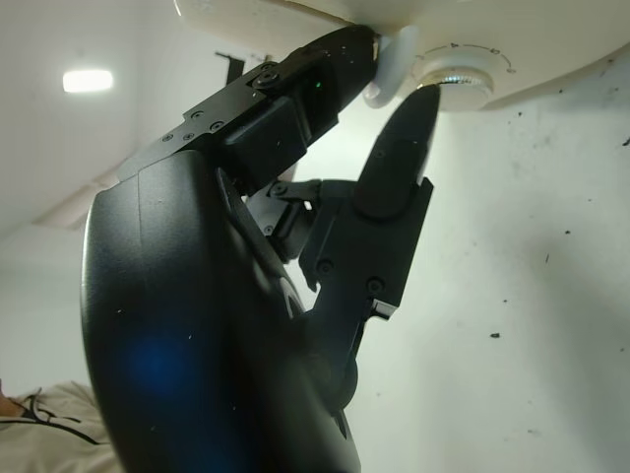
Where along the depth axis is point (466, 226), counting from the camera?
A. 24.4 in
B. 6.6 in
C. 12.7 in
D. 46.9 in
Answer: B.
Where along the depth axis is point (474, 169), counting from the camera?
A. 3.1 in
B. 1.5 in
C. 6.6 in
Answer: C.
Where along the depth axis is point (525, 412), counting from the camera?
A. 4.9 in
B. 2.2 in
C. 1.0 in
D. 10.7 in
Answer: A.
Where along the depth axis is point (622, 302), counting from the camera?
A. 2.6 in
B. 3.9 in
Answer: B.
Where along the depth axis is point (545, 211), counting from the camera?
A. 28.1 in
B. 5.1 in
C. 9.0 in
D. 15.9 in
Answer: B.
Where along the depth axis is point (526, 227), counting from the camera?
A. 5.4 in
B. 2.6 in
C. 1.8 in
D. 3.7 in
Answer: A.
